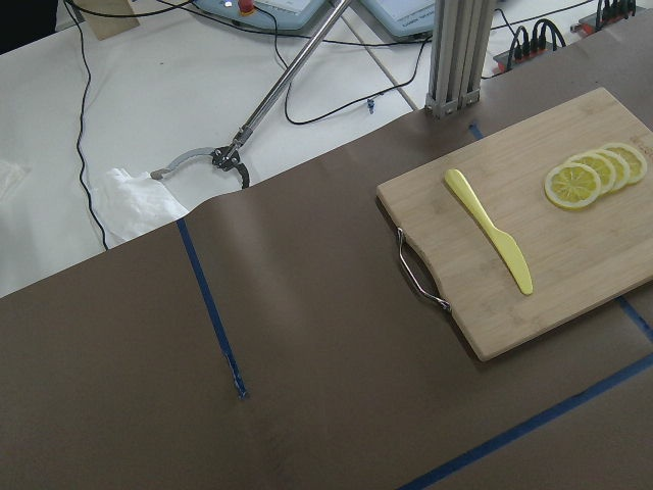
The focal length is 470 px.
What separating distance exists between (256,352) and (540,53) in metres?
0.675

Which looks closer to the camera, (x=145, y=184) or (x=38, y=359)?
(x=38, y=359)

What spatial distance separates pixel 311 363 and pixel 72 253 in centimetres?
46.4

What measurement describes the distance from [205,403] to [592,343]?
0.404m

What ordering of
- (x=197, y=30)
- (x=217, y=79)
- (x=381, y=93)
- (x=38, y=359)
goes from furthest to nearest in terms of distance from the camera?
(x=197, y=30) → (x=217, y=79) → (x=381, y=93) → (x=38, y=359)

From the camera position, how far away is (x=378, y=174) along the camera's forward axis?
61.7 centimetres

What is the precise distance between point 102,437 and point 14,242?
0.435 m

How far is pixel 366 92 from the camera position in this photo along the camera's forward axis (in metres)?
0.850

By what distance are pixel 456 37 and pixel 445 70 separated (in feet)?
0.146

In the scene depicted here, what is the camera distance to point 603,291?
0.489 metres

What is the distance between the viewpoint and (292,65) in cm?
82.9

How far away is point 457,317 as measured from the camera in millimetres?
500

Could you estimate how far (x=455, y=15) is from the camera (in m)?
0.534

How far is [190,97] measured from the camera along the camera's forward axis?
0.891 meters

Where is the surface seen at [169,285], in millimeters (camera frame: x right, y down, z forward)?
(-191, 46, 577)

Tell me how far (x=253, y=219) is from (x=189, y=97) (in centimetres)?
41.1

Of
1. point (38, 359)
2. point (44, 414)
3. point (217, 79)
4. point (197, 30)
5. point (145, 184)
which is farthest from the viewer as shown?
point (197, 30)

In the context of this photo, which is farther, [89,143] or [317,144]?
[89,143]

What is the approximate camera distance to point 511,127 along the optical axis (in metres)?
0.609

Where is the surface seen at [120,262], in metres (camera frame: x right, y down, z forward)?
(-0.262, 0.019, 0.603)

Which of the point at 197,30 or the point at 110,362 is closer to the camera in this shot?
the point at 110,362

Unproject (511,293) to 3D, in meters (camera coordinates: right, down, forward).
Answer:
(0.195, 0.048, 0.501)

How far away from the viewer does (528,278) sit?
50.5 centimetres
